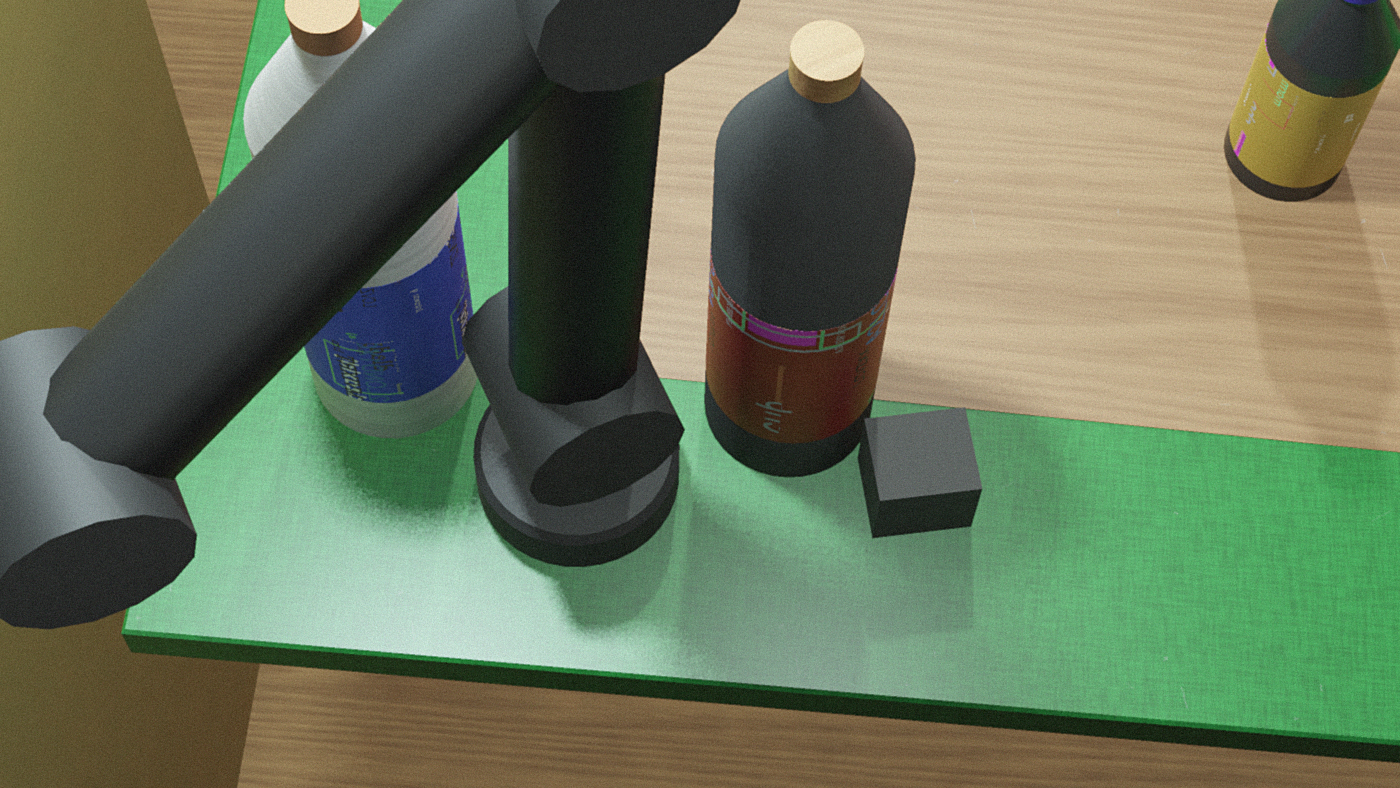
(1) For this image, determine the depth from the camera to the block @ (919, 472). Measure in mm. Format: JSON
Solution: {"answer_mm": 1152}
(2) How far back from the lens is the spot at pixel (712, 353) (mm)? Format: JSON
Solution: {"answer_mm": 1141}
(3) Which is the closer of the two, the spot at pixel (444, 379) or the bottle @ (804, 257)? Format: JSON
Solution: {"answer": "bottle @ (804, 257)"}
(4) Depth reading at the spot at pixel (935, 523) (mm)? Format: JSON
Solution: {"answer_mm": 1179}
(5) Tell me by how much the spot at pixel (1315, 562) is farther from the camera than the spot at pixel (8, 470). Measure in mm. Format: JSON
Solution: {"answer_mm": 335}
